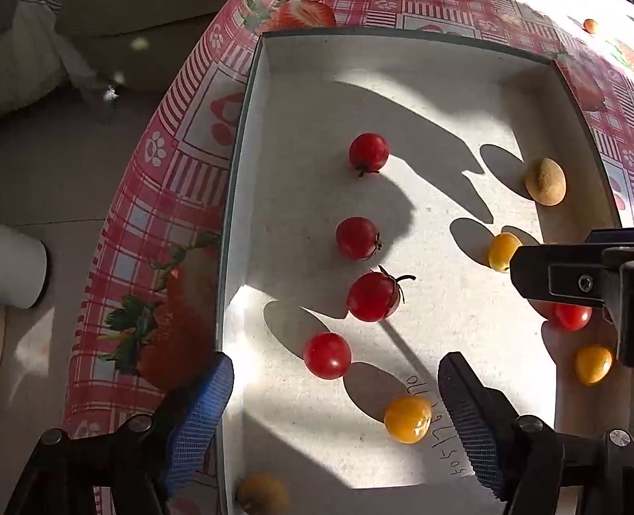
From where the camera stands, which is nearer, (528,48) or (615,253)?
(615,253)

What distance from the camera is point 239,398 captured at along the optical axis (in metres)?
0.153

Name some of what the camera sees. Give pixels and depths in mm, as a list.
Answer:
- tabletop (386, 6): 244 mm
- tan round fruit (544, 181): 153 mm
- dull yellow fruit (262, 495): 121 mm
- white tray (273, 59): 199 mm
- yellow tomato (407, 418): 128 mm

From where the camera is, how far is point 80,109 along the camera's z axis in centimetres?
106.4

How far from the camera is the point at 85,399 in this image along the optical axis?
123mm

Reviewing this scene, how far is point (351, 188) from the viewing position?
181 millimetres

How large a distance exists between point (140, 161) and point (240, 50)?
0.123 m

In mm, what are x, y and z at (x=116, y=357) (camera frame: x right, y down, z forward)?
(-104, 50, 145)

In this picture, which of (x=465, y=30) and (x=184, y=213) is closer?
(x=184, y=213)

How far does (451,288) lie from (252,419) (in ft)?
0.396

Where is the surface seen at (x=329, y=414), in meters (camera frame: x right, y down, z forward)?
(0.006, 0.075, 0.149)

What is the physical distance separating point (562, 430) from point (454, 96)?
0.223m

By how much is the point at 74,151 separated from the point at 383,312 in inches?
53.38

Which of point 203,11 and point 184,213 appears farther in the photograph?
point 203,11

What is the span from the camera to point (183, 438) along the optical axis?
7.4 centimetres

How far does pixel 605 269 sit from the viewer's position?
6.5cm

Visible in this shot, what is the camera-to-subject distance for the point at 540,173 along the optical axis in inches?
6.08

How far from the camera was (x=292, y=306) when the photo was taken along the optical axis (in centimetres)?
16.6
